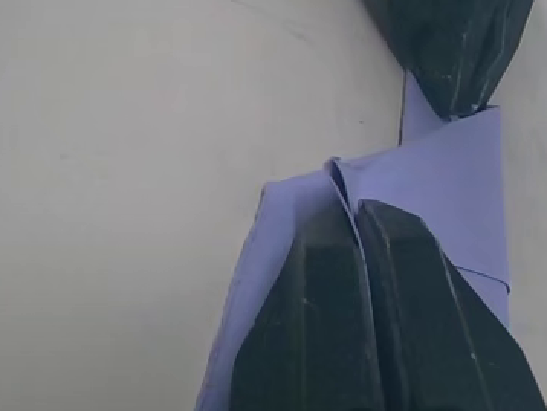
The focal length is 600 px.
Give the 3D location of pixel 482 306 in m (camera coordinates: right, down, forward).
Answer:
(0.024, 0.012, 0.070)

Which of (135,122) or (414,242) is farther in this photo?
(135,122)

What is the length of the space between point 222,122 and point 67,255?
3.6 cm

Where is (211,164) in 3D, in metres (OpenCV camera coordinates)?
(-0.011, -0.007, 0.105)

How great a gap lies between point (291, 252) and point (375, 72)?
6.8 centimetres

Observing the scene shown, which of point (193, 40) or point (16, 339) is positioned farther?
point (193, 40)

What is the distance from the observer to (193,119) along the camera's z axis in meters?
0.108

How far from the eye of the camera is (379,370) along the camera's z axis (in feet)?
0.218

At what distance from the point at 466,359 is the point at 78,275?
56mm

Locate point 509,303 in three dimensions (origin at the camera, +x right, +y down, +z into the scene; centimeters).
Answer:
(4.8, 2.0, 12.1)

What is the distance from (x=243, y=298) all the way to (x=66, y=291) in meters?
0.027

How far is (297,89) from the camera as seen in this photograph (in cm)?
12.1

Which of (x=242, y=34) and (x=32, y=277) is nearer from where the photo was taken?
(x=32, y=277)

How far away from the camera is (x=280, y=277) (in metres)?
0.077

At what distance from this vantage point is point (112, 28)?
11.0 centimetres

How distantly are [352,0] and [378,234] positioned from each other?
81 mm

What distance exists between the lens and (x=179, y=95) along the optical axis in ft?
0.358

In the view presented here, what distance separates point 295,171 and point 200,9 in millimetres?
39

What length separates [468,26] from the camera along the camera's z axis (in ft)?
0.397

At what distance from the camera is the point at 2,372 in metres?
0.083

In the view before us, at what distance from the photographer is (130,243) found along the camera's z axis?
0.094 m
